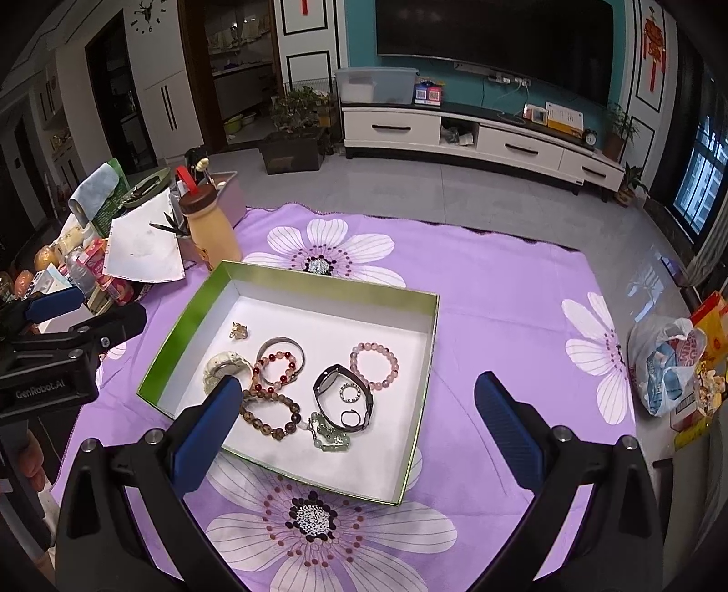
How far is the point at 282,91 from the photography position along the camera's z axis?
63.63 inches

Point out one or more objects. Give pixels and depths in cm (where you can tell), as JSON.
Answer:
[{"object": "purple flowered cloth", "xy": [501, 292], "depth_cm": 37.4}, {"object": "pink bead bracelet", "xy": [376, 364]}, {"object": "black watch", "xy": [339, 395], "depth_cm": 28.9}, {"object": "shallow green-rimmed box", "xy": [319, 286], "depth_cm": 31.9}]

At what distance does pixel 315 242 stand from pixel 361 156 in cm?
152.9

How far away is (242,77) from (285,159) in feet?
6.557

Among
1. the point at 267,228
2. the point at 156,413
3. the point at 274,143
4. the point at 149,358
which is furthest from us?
the point at 274,143

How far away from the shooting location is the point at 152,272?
0.369 metres

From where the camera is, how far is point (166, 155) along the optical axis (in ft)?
7.043

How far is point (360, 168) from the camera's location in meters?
1.646

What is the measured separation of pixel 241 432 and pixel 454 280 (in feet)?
1.127

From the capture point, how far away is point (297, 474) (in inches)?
9.17

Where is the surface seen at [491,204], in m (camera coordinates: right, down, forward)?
(0.718, -0.499, 1.351)

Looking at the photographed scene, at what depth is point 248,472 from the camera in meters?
0.233

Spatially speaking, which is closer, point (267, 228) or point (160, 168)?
point (267, 228)

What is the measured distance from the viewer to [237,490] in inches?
8.58

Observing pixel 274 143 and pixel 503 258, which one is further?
pixel 274 143

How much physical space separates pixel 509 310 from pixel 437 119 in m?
1.501

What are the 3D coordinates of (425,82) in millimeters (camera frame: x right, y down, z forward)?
(409, -1338, 1341)

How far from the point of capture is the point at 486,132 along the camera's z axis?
1.356 metres
